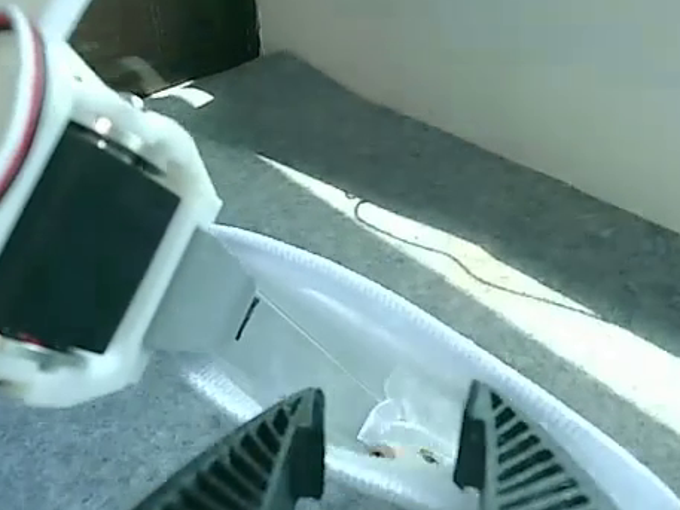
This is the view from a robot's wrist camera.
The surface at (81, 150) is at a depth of 4.1 in.
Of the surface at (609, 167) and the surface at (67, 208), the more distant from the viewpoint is the surface at (609, 167).
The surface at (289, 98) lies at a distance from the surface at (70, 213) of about 21.7 in.
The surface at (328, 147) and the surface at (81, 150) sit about 18.4 in from each other.
